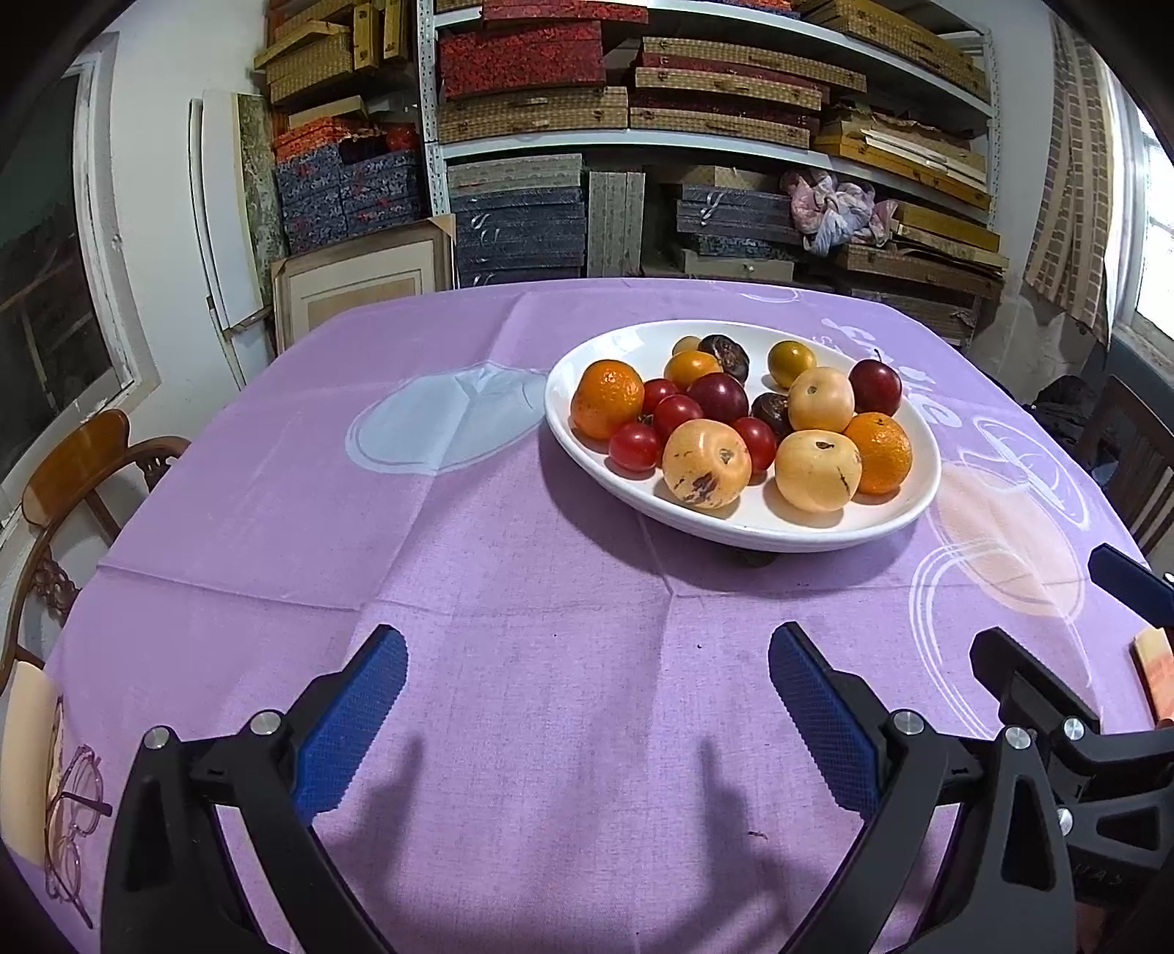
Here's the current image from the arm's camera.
If this photo were flipped vertically, which side would the white oval plate near (772, 534) be on, left or right?
right
Which direction, right or left, would you tug the white oval plate near (772, 534) to get it farther from the middle of the image?
right
